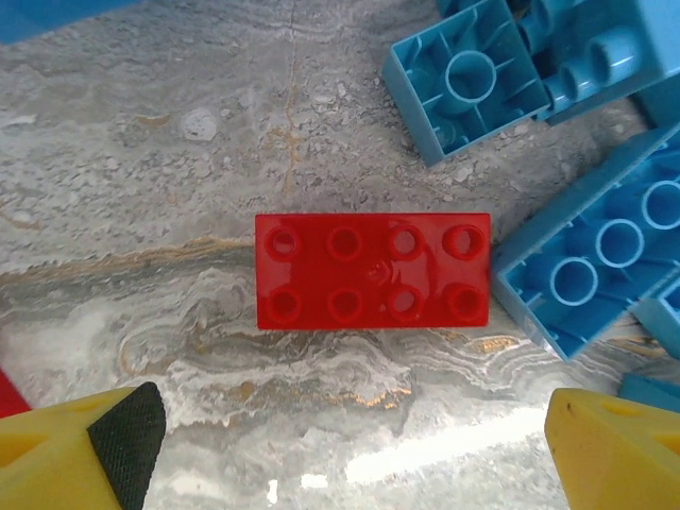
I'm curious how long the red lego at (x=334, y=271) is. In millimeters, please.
62 millimeters
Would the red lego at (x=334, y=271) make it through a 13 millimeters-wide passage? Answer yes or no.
no
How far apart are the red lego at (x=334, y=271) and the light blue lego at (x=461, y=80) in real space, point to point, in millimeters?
63 millimeters
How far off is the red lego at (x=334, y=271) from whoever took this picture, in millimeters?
111 millimeters
